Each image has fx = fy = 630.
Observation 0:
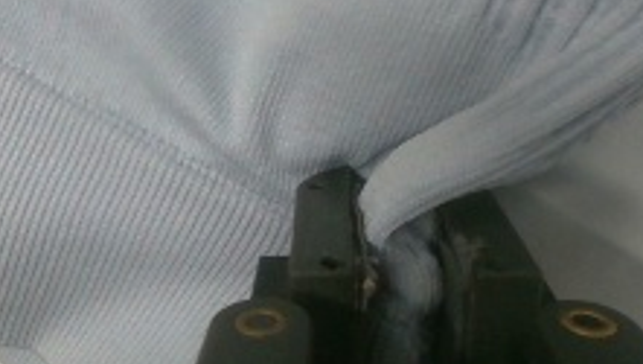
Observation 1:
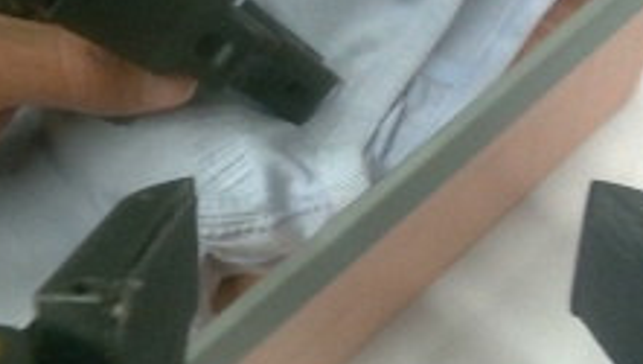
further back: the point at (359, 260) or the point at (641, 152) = The point at (641, 152)
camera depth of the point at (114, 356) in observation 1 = 3 inches
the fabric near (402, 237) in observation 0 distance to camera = 4 inches
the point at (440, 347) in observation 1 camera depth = 8 inches
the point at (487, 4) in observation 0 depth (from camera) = 4 inches
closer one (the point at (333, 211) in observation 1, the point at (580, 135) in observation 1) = The point at (333, 211) in observation 1
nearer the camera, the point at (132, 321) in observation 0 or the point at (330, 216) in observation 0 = The point at (330, 216) in observation 0
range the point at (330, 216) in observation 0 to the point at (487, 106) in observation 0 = 1 inch
